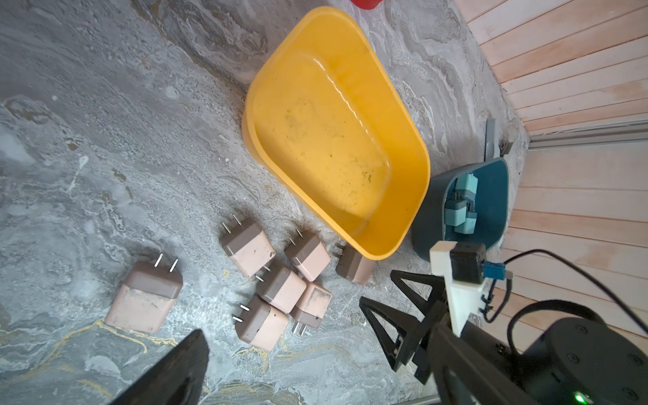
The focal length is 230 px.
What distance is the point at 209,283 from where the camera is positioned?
23.8 cm

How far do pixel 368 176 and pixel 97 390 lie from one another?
356 mm

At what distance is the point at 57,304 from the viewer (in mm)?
180

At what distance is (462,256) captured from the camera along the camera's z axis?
0.218 meters

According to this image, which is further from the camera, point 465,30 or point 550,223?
point 550,223

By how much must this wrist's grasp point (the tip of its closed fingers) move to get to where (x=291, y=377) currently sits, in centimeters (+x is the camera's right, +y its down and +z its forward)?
(-3.5, 16.2, 20.8)

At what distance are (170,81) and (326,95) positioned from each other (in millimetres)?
165

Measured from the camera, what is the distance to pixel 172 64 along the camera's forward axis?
0.665ft

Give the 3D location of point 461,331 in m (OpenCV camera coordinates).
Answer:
(0.154, 0.124, 0.243)

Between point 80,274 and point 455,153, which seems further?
point 455,153

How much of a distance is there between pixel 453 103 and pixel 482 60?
0.139 m

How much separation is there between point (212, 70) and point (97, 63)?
8.4 centimetres

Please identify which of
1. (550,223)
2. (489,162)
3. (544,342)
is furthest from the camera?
(550,223)

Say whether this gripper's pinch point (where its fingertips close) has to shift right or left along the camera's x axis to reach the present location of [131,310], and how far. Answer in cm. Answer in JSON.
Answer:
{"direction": "left", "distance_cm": 15.1}

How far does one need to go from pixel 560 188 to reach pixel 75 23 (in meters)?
0.990

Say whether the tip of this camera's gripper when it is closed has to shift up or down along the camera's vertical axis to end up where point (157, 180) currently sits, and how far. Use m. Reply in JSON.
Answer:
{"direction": "up", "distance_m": 0.073}

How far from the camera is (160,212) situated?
210mm

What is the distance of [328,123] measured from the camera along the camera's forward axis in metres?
0.289

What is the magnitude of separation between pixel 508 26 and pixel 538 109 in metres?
0.278

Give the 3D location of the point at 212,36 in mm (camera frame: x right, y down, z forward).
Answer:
(-101, -153, 217)

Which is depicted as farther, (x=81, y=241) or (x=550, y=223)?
(x=550, y=223)

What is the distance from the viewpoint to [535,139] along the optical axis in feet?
2.253

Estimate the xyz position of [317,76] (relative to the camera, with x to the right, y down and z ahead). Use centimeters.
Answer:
(0.0, -14.7, 27.2)

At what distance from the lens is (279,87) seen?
0.826ft

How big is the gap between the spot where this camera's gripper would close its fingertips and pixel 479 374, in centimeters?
5.6

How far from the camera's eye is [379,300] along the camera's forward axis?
0.381 metres

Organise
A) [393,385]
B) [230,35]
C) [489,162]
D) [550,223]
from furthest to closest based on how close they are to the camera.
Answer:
[550,223] → [393,385] → [489,162] → [230,35]
